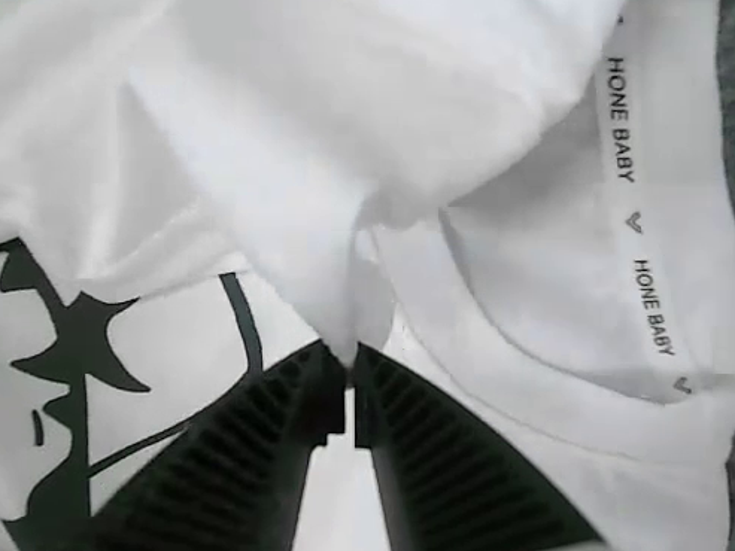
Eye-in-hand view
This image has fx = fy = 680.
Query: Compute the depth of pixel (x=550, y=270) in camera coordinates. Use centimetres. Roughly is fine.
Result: Approximately 17 centimetres.
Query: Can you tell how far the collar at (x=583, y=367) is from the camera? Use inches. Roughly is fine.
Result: It's about 7 inches away.
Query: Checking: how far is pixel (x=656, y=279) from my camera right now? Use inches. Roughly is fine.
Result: Estimated at 7 inches.
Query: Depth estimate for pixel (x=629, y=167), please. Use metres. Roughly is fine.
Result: The camera is 0.16 metres from pixel (x=629, y=167).
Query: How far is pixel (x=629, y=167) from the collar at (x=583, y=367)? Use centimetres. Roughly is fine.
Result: That's roughly 5 centimetres.
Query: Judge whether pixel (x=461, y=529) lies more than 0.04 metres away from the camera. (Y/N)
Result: Y
